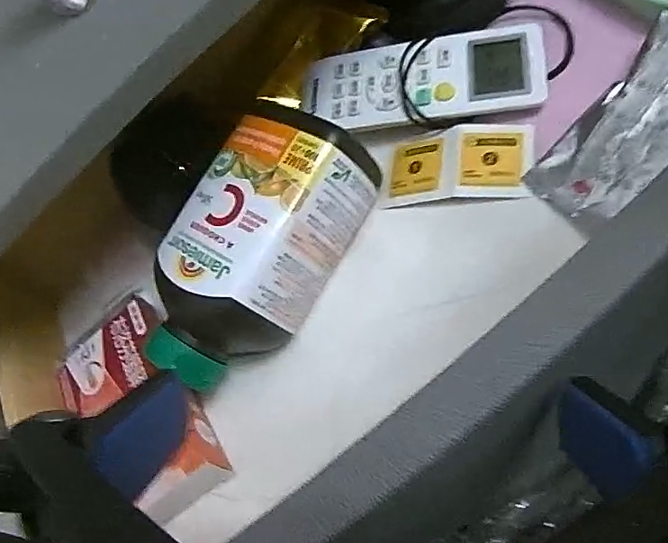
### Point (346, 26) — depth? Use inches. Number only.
13.3

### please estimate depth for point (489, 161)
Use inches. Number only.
11.6

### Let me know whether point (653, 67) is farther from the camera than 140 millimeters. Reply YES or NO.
YES

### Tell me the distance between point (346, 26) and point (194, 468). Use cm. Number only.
23.8

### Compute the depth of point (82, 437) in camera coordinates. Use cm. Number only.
11.0

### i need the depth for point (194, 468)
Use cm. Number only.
30.2

